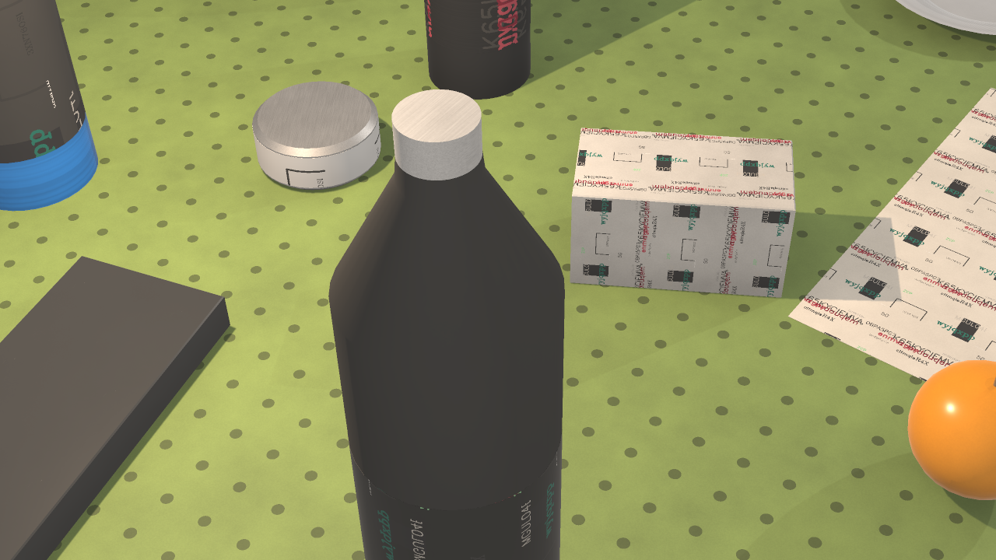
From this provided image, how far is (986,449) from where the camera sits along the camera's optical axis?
683 mm

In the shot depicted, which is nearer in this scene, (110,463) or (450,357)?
(450,357)

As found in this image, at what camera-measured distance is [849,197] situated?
35.89 inches

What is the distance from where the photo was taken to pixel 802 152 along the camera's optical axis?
3.108 ft

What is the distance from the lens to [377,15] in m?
1.09

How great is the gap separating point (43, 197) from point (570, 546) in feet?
1.44

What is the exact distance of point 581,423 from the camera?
2.528ft

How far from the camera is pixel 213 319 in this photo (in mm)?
811

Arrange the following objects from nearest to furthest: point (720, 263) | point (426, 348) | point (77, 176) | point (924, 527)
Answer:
1. point (426, 348)
2. point (924, 527)
3. point (720, 263)
4. point (77, 176)

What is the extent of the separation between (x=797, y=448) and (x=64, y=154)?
506mm

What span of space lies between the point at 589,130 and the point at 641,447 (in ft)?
0.69

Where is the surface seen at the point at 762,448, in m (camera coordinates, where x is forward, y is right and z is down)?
(0.755, 0.145, 0.092)

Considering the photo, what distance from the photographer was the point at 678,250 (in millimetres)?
826

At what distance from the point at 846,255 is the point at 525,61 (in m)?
0.28

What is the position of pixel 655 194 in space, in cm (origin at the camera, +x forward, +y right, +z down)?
(80.6, 9.2, -5.0)

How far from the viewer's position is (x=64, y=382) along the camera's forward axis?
2.516 feet

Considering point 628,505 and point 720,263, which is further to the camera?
point 720,263
